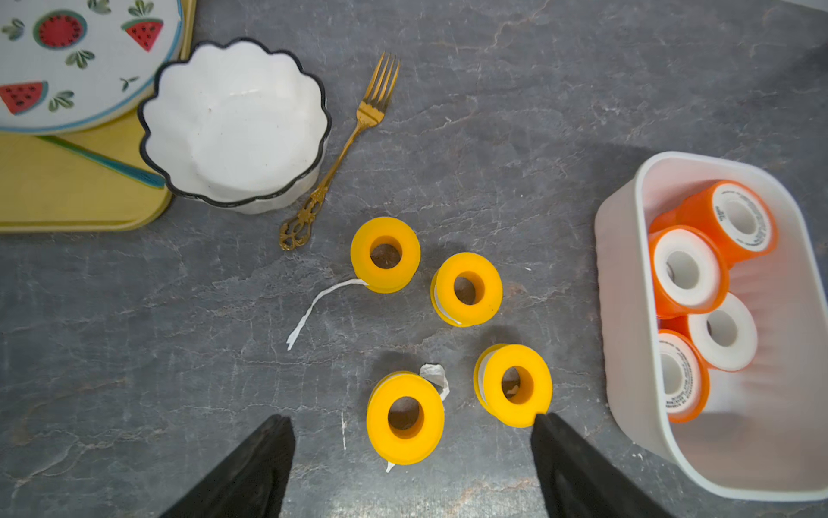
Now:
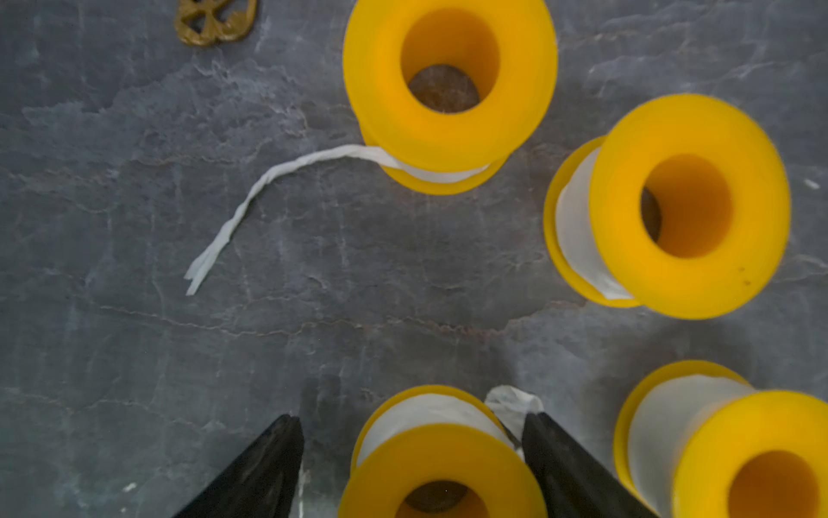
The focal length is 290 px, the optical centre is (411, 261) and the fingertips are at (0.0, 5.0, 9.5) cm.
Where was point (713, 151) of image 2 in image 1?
[474, 268]
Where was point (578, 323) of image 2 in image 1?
[451, 336]
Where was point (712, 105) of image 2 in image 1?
[472, 254]
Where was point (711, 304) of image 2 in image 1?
[483, 318]
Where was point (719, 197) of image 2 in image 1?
[480, 282]
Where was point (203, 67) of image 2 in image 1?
[289, 256]
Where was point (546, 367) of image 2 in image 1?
[441, 356]
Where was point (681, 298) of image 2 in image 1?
[473, 318]
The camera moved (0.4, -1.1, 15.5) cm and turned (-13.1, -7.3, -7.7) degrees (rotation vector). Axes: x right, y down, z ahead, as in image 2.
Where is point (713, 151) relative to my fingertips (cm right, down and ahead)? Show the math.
In image 1: (474, 268)
Lens distortion: small
Without the rotation = (474, 268) rotated by (13.1, 7.3, 7.7) degrees = (519, 212)
Shift in x = 519 − 713 = -194 px
Pixels from centre = 519 − 411 = 108 px
Depth = (focal length × move right − pixels from centre × move ahead) / shift = (290 × 0.4 − 108 × 15.5) / (-194) = (116 − 1674) / (-194) = -1558 / (-194) = 8.0 cm
Right of the camera ≈ 8.4 cm
Down from the camera ≈ -2.9 cm
Offset = (right, down, depth) − fingertips = (8.4, -2.9, 8.0) − (0.0, 5.0, 9.5) = (8.4, -7.9, -1.5) cm
Between the fingers? no
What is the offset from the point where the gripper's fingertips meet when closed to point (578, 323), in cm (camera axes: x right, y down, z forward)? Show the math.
In image 1: (451, 336)
Lens distortion: small
Without the rotation = (451, 336) rotated by (13.1, 7.3, 7.7) degrees = (482, 276)
Shift in x = 482 − 578 = -96 px
Pixels from centre = 482 − 411 = 71 px
Depth = (focal length × move right − pixels from centre × move ahead) / shift = (290 × 0.4 − 71 × 15.5) / (-96) = (116 − 1100.5) / (-96) = -984.5 / (-96) = 10.3 cm
Right of the camera ≈ 6.0 cm
Down from the camera ≈ 2.0 cm
Offset = (right, down, depth) − fingertips = (6.0, 2.0, 10.3) − (0.0, 5.0, 9.5) = (6.0, -3.0, 0.8) cm
Between the fingers? no
